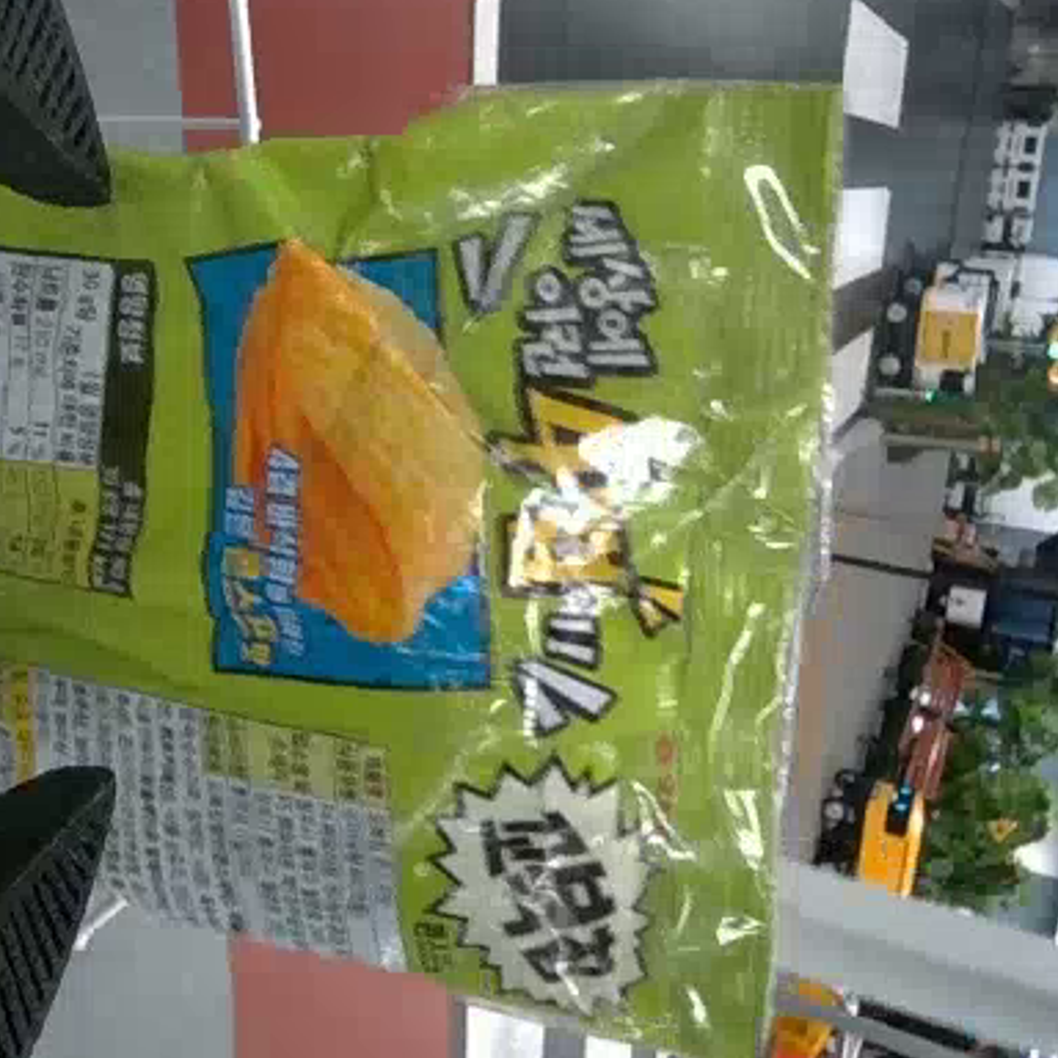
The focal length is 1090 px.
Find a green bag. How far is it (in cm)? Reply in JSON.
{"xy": [345, 436], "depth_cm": 16.9}
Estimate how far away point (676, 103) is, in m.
0.160
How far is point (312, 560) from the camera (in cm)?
17.6
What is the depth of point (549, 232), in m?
0.163
